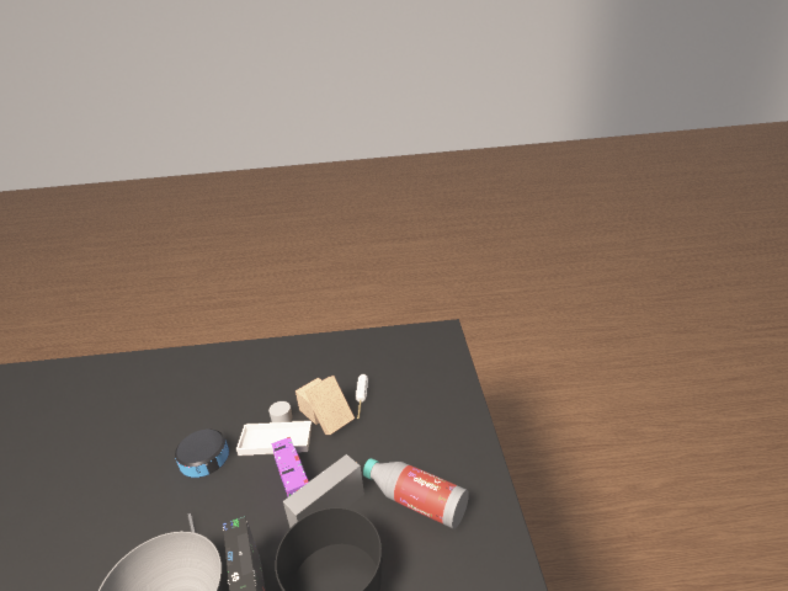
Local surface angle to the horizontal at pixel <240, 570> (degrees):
0 degrees
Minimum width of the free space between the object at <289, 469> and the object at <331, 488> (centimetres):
1.4 cm
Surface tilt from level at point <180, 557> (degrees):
63 degrees
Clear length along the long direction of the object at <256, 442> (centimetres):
12.1 cm
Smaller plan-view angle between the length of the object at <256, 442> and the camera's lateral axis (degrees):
0 degrees
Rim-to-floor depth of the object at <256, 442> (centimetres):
1.3 cm
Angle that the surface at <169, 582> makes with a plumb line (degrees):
42 degrees
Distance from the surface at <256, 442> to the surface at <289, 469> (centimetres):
14.7 cm
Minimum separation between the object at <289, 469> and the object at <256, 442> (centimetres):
0.8 cm
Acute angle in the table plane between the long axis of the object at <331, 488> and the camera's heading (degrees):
49 degrees
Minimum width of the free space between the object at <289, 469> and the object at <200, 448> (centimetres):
9.0 cm
